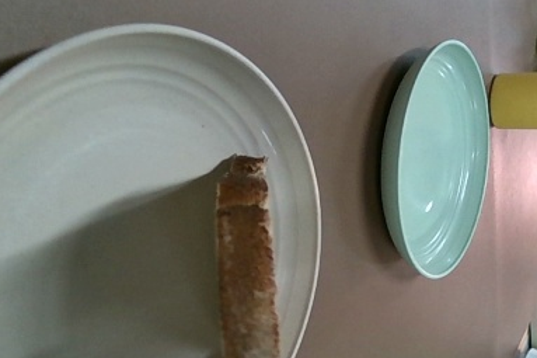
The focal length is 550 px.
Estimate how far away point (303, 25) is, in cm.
32.3
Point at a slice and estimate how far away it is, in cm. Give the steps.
Pixel: (248, 303)
Edges: (219, 322), (278, 320)
Span in the image = sqrt((278 - 219)^2 + (322 - 320)^2) = 59 px
Physical span: about 1.7 cm
Distance = focal length * physical span / span in the image = 550 * 1.7 / 59 = 15.8 cm
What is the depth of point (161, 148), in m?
0.238
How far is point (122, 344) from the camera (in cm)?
22.8
